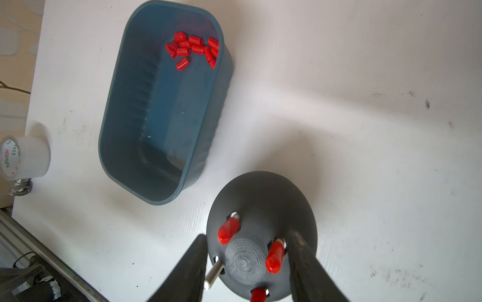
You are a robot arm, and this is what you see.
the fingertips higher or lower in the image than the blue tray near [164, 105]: lower
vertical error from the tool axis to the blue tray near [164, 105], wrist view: 16 millimeters up
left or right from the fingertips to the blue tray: left
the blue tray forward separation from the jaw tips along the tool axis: 243 millimeters
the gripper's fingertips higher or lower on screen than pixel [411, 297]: higher
